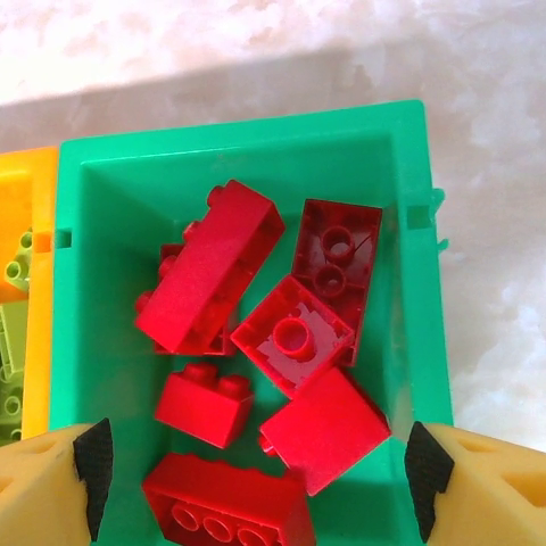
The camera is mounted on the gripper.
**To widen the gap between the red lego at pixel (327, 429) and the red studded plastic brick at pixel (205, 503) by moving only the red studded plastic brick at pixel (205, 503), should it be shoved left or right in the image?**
left

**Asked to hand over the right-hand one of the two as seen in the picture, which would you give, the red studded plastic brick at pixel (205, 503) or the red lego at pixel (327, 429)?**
the red lego

